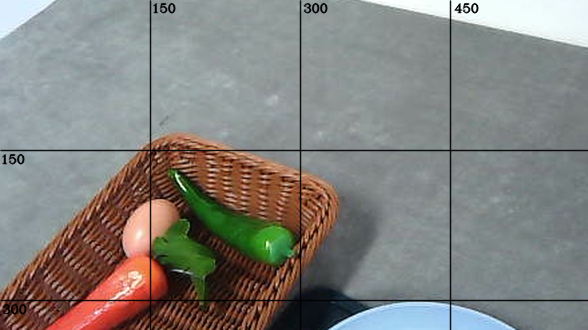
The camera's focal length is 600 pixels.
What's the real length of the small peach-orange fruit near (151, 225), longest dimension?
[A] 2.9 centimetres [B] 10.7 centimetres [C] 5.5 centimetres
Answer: C
